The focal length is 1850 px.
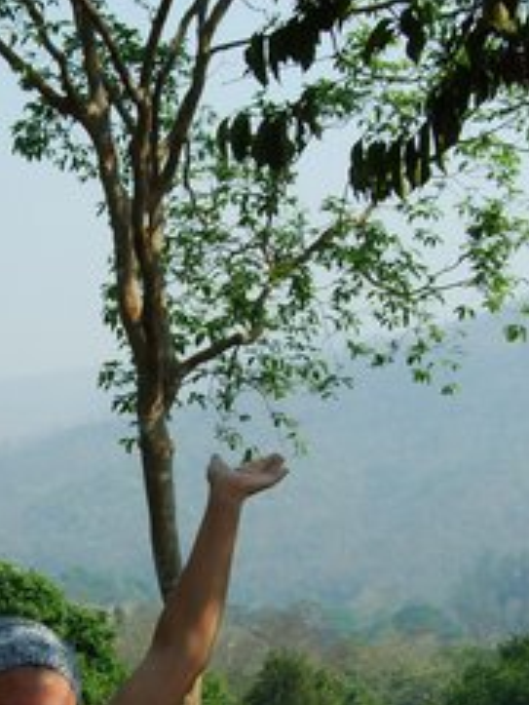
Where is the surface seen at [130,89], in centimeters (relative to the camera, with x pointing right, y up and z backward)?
(-79, 153, -1085)

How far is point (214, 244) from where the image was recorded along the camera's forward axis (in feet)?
38.3

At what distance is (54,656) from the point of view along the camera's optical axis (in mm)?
2359

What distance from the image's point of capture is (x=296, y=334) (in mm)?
11617

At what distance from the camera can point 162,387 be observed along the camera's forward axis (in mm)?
10699

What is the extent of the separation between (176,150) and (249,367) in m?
1.59

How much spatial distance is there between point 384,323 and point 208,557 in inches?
343

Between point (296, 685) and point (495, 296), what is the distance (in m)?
27.8

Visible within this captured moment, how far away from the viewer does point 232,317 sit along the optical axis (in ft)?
37.7

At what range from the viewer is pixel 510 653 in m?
38.3

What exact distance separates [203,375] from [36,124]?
1.89 m

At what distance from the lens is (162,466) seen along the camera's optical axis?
10715 mm

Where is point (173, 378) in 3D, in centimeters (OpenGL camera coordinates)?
(-54, -16, -1092)

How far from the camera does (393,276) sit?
460 inches

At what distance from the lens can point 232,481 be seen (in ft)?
9.83

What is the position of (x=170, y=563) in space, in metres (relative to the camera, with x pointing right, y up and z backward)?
(-0.52, -1.18, -10.28)

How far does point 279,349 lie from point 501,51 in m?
7.33
